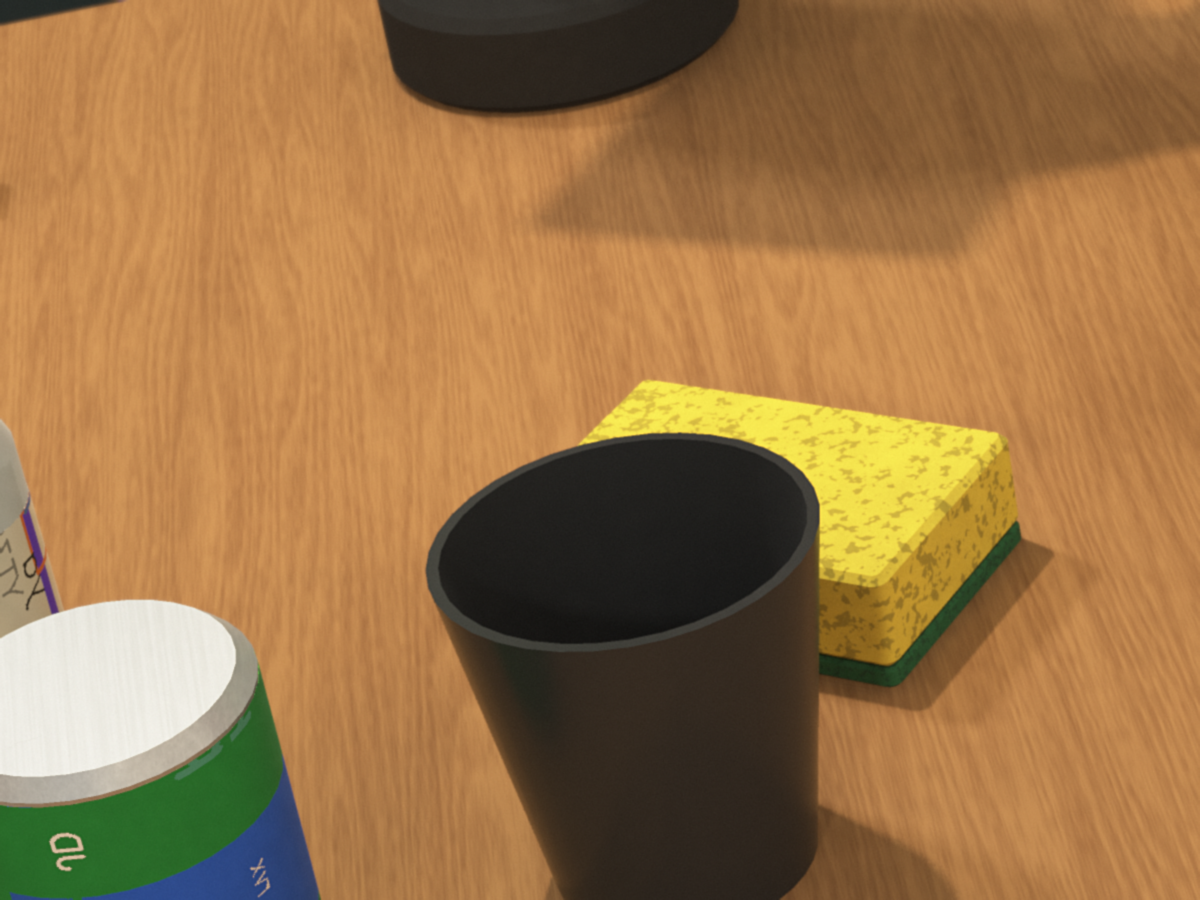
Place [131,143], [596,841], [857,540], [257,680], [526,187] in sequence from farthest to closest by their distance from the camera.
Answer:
[131,143]
[526,187]
[857,540]
[596,841]
[257,680]

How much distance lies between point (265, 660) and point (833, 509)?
0.162 metres

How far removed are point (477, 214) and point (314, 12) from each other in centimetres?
19.4

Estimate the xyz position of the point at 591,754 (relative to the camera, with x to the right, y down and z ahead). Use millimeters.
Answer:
(-2, 68, 873)

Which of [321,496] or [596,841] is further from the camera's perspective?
[321,496]

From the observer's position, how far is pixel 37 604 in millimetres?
961

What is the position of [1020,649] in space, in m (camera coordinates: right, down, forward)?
(0.106, 0.050, 0.984)

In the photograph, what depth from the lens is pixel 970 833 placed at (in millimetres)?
922

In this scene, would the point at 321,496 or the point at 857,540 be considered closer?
the point at 857,540

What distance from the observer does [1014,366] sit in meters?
1.106

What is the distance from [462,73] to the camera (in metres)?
1.304

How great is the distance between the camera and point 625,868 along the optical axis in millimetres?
896

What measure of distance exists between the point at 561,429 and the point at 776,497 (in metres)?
0.218

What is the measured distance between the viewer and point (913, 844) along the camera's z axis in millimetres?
923

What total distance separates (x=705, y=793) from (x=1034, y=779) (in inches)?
3.84

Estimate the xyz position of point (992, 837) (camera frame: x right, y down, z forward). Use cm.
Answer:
(9.3, 9.2, 91.9)

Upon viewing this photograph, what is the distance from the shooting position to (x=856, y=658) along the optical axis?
979 mm

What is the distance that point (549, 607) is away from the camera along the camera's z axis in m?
0.934

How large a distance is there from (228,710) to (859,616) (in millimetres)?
205

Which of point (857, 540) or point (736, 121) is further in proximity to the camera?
point (736, 121)

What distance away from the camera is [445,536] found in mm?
904

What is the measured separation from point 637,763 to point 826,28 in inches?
19.81

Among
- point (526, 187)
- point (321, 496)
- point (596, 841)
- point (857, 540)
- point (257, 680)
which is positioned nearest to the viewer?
point (257, 680)
